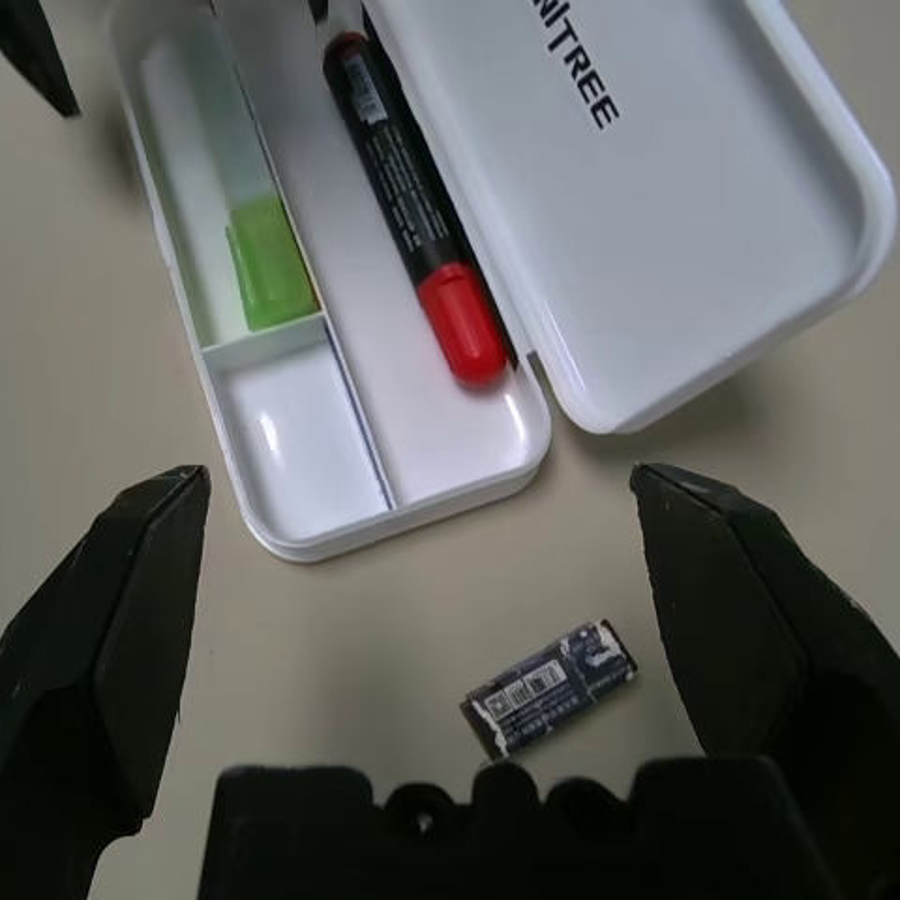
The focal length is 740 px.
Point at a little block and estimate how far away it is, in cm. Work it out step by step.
Location: (548, 687)
Opposite edges: (475, 734), (622, 643)
Size in the image = sqrt((622 - 475)^2 + (734 - 643)^2) = 173 px
True size: about 4.3 cm
Distance = focal length * true size / size in the image = 740 * 4.3 / 173 = 18.4 cm
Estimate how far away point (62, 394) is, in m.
0.21
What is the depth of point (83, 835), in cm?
7.9
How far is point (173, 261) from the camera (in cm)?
21.4
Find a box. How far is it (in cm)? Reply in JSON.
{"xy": [413, 512], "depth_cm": 19.5}
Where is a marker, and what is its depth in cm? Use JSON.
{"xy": [413, 209], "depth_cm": 21.6}
